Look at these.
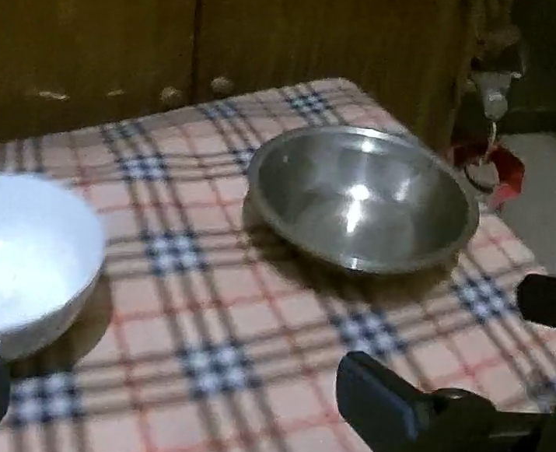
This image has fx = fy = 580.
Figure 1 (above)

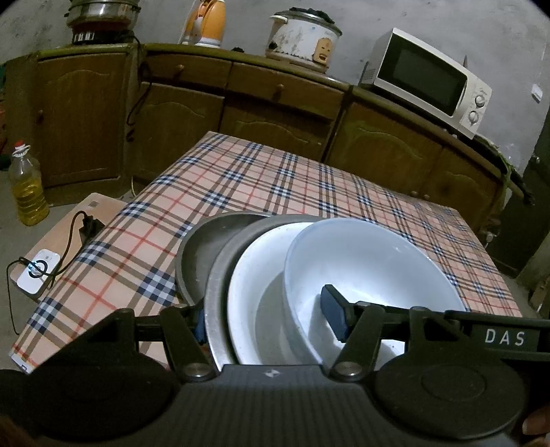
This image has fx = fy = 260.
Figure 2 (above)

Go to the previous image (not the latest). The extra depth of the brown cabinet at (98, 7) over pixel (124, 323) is 19.8 cm.
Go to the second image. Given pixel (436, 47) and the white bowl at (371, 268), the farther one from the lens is pixel (436, 47).
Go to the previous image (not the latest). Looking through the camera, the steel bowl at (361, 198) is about 46.7 cm away.
